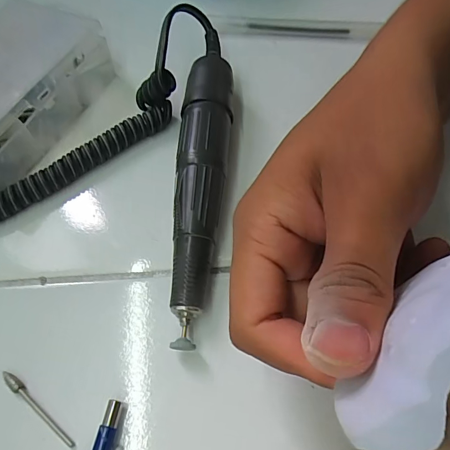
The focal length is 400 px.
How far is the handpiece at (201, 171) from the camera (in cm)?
20.5
